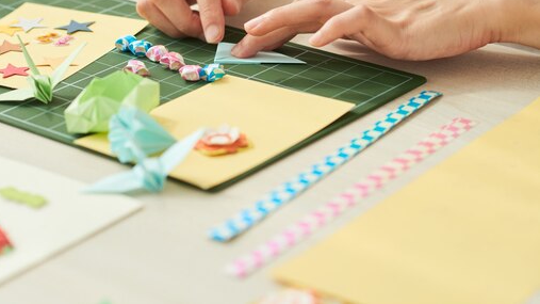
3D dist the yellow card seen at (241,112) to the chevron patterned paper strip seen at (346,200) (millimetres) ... 124
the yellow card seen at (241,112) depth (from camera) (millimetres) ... 971
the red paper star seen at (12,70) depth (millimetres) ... 1035
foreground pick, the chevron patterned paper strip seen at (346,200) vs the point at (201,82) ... chevron patterned paper strip seen at (346,200)
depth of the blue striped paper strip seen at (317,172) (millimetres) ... 901
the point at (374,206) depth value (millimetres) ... 868
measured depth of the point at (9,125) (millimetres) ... 961
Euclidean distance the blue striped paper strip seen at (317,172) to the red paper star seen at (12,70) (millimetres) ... 251
